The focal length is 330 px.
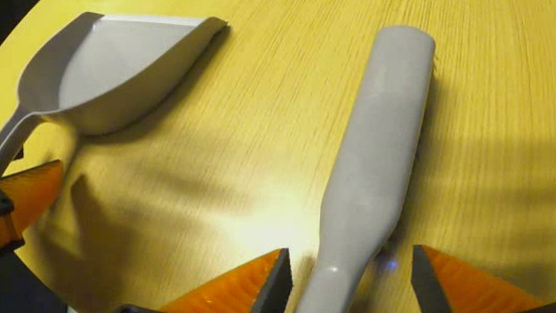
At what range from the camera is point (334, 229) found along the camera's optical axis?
5.10 inches

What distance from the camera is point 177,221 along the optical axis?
197 mm

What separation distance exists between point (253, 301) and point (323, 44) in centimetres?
19.9

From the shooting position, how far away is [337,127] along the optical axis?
0.194 metres

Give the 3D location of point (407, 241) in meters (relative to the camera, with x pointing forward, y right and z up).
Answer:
(0.155, 0.066, -0.053)

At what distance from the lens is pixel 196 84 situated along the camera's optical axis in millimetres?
239

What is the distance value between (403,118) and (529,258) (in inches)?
4.60

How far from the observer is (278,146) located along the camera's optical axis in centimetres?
19.9

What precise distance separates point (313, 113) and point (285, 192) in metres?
0.060

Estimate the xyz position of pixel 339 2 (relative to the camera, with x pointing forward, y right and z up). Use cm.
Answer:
(24.0, 4.8, 14.8)

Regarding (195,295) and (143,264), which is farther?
(143,264)

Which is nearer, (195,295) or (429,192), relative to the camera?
(195,295)

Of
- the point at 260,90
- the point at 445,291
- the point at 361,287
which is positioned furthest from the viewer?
the point at 260,90

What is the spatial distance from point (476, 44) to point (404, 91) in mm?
114

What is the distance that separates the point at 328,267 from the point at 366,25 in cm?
19.9

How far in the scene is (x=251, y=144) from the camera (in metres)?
0.205

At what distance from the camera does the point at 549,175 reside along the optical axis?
0.464ft

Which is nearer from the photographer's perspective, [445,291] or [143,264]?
[445,291]

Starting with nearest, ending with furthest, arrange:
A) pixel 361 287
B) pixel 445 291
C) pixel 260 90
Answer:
pixel 445 291
pixel 361 287
pixel 260 90

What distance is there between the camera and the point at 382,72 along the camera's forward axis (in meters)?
0.145

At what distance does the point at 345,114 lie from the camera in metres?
0.196

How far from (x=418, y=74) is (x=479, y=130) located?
0.065 metres

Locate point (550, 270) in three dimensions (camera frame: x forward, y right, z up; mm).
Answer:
(121, 143, -81)
